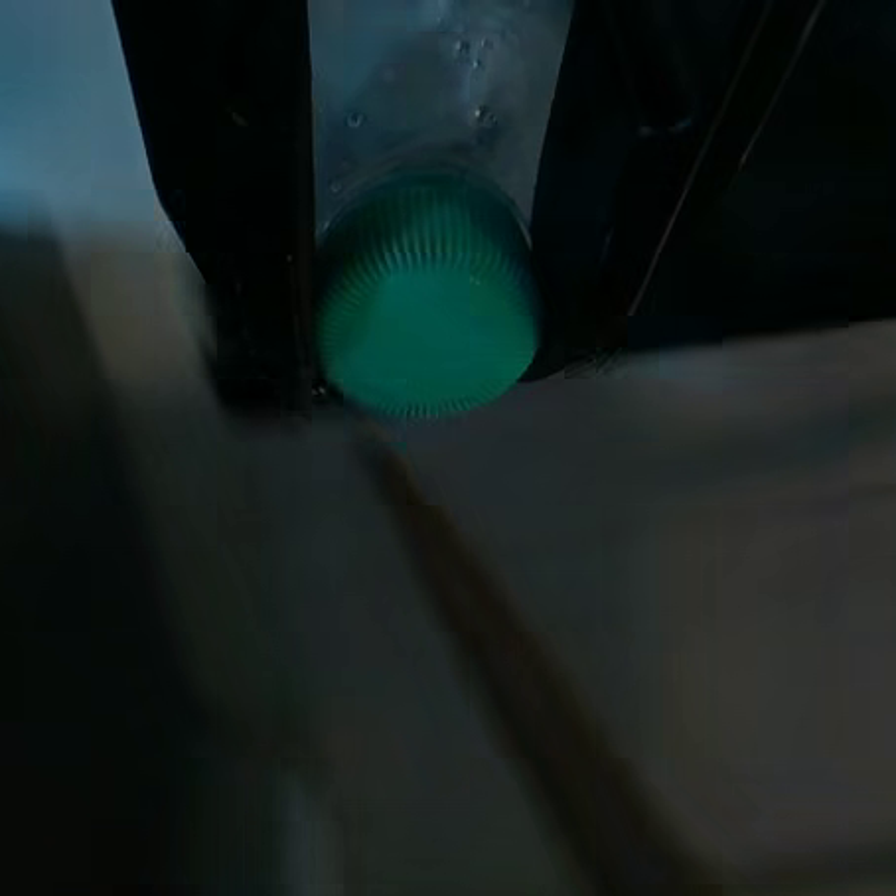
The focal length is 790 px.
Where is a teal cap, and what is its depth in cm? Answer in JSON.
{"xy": [427, 297], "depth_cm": 8.3}
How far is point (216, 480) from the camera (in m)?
0.855
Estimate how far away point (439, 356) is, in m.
0.088
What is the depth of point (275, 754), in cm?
85.8
